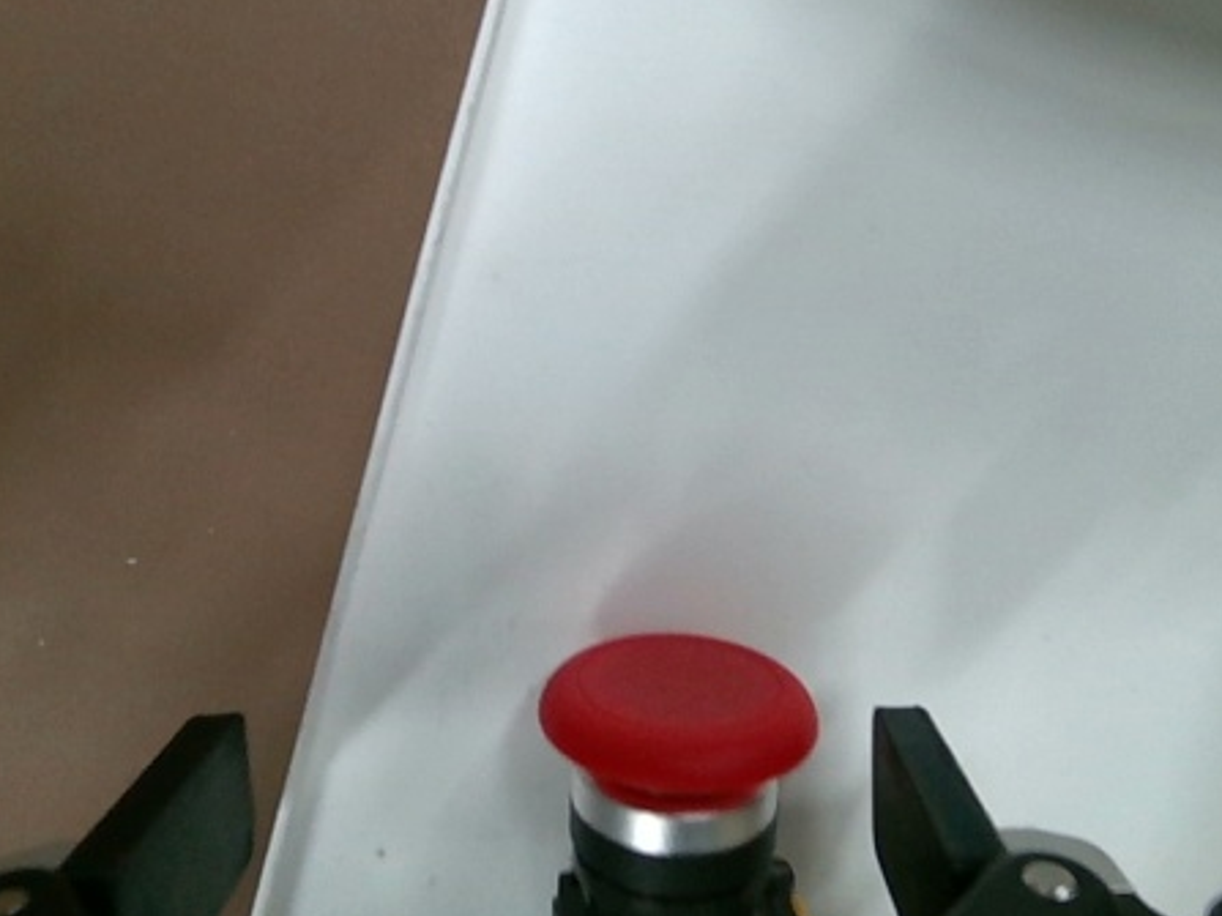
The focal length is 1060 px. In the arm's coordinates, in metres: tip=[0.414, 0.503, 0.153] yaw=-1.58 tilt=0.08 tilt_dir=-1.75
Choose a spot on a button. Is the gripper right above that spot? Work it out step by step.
Button: at (679, 736)
Where the gripper would land: (559, 728)
Error right in the picture ≈ 0.015 m
Error up in the picture ≈ 0.012 m
Picture right, in the arm's axes = (cos(yaw), sin(yaw)) = (cos(-1.58), sin(-1.58)) = (-0.009, -1.000)
Picture up, in the arm's axes = (-sin(yaw), cos(yaw)) = (1.000, -0.009)
Move = error right × picture right + error up × picture up = 0.015 × (-0.009, -1.000) + 0.012 × (1.000, -0.009) = (0.012, -0.015) m
Goal = tip + move = (0.414, 0.503) + (0.012, -0.015) = (0.426, 0.488) m
Distance to move = √(0.012² + (-0.015)²) = 0.019 m
Lined up (within 0.02 m)? 0.019 < 0.02, so yes
